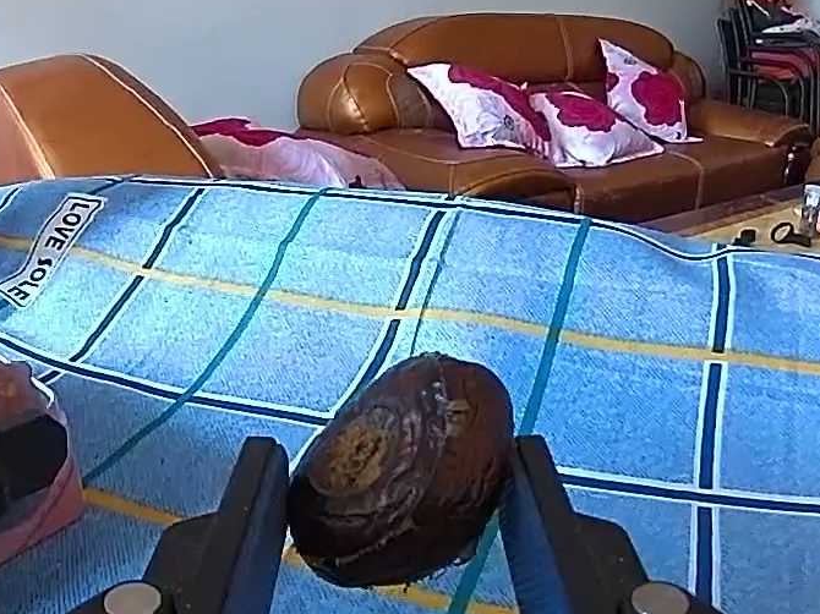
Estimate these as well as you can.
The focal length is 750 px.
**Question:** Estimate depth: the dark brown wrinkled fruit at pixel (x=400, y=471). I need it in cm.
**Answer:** About 10.7 cm

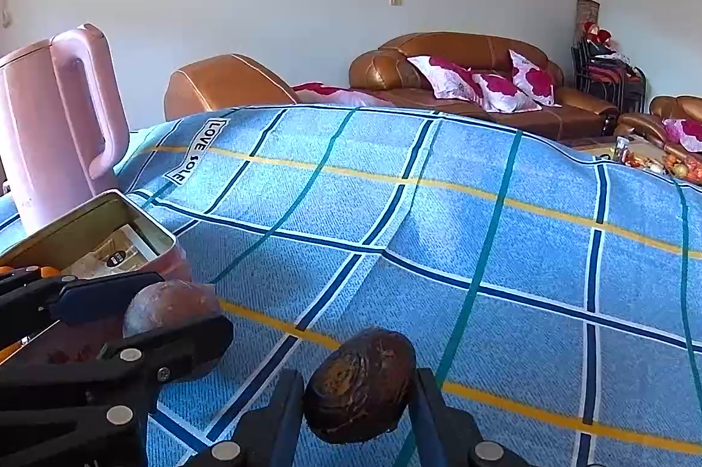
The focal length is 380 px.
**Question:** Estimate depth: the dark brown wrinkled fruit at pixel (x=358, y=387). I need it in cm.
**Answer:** About 10.6 cm

